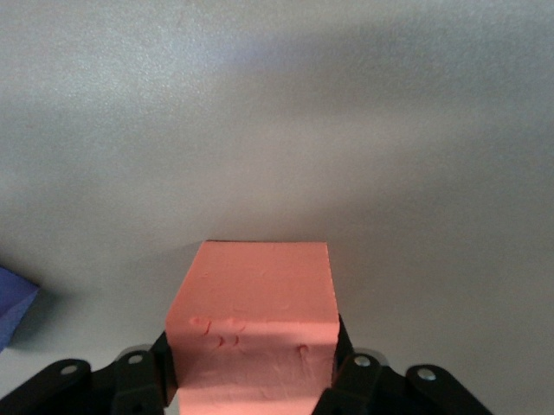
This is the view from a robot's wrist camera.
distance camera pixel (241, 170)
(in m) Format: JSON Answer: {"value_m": 0.156}
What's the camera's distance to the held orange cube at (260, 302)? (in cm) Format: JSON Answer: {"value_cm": 12.9}
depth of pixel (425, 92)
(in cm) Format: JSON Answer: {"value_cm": 13.9}
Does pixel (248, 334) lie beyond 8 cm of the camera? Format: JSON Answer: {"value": true}
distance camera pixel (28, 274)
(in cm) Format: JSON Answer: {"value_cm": 18.6}
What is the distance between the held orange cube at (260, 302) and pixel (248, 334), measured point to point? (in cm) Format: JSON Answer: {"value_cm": 1.3}
